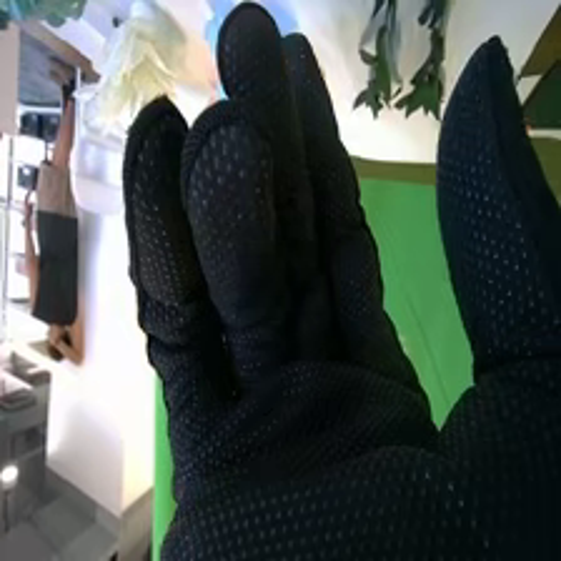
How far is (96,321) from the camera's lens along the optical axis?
2.960 metres

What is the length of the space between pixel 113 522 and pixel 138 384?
32.05 inches

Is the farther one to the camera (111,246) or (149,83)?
(111,246)

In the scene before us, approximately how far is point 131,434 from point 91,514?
642 millimetres

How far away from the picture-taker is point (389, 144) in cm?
24.1

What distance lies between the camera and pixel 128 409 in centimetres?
290.2

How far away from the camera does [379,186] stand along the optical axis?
2.247ft

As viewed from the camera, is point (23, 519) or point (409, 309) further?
point (23, 519)

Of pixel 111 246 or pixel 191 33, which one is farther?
pixel 111 246

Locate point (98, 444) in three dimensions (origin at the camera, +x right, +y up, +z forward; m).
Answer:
(-1.931, -0.982, 2.938)

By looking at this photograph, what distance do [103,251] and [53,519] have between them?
162.4cm

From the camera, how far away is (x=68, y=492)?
118.36 inches

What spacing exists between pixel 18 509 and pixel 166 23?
399.6 centimetres

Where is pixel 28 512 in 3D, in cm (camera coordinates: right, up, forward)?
(-261.7, -135.5, 289.3)

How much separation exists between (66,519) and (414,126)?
152.92 inches

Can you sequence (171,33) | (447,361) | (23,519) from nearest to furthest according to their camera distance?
(171,33) → (447,361) → (23,519)

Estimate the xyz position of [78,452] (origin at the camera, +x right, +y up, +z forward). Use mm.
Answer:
(-2184, -1046, 2994)

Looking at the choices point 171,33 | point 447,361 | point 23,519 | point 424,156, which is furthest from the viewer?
point 23,519

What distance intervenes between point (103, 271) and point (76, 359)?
0.631 metres

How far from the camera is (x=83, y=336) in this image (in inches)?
117.82

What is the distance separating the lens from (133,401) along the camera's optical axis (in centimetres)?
295.0

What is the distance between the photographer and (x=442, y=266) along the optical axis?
25.52 inches

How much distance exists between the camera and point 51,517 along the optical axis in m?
2.901
